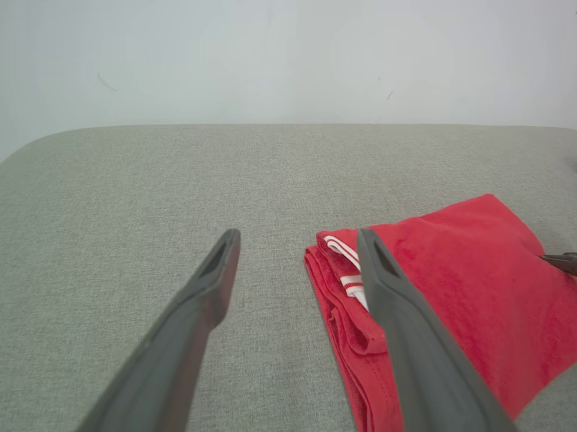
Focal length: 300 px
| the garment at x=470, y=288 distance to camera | 8.5 inches |
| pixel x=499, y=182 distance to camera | 13.8 inches |
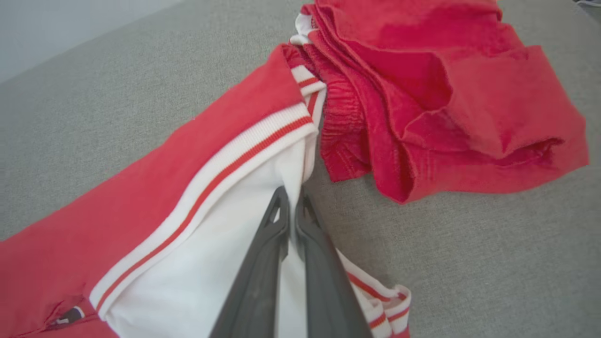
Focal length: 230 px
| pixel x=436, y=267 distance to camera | 5.5 inches |
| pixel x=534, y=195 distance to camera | 5.6 inches |
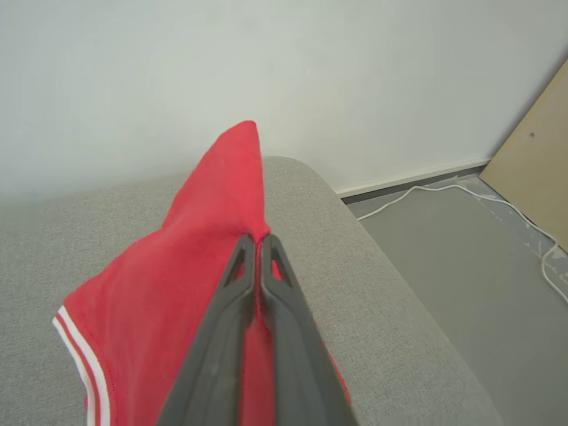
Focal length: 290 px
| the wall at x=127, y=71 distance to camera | 16.5 inches |
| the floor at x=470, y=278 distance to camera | 27.5 inches |
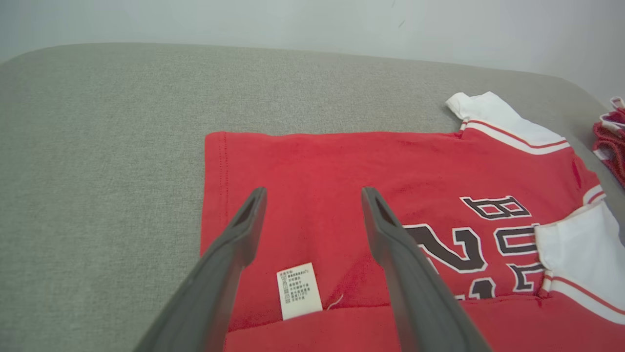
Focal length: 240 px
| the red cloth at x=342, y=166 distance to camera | 8.6 inches |
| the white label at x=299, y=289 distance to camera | 6.2 inches |
